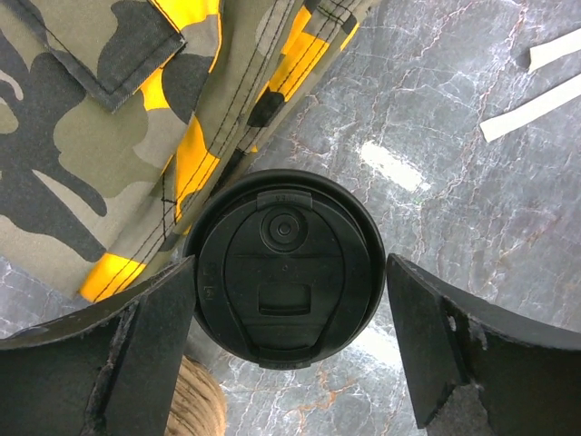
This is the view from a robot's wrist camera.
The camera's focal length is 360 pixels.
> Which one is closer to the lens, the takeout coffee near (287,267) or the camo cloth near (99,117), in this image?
The takeout coffee is closest.
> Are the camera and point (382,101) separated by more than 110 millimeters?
Yes
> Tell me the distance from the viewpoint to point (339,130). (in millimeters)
Approximately 237 millimeters.
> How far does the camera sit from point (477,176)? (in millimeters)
245 millimeters or so.
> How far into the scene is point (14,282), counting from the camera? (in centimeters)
It's roughly 24.3 centimeters from the lens.
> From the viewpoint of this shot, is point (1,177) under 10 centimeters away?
No
